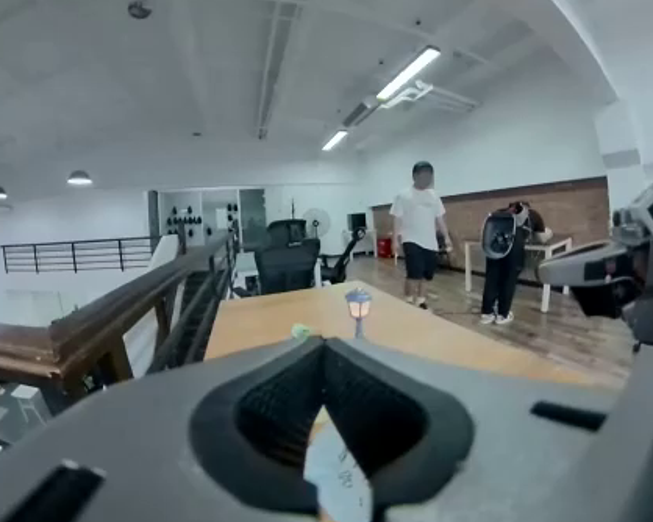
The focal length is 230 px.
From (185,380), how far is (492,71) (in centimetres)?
447.1

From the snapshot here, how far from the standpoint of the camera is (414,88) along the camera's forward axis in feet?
8.17

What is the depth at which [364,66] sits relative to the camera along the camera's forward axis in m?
2.71

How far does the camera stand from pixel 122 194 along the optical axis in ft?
13.45

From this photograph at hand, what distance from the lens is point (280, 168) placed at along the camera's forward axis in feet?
17.14

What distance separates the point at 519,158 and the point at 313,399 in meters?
4.01

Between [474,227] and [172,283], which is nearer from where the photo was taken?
[172,283]

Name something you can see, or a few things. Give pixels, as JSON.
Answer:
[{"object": "pouch", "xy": [339, 485]}]

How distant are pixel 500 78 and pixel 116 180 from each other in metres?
7.36

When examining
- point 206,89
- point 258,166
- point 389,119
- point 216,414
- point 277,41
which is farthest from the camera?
point 258,166

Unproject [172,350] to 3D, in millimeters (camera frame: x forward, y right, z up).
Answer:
(649, -468, -292)

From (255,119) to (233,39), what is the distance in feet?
7.47

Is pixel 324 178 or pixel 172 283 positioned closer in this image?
pixel 172 283

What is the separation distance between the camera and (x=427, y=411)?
0.05 metres

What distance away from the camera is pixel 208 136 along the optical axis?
458.2cm

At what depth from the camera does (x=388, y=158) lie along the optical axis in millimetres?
5128

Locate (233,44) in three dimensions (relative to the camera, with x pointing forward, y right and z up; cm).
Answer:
(208.8, -119.8, 267.4)

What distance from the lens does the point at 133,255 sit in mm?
4447
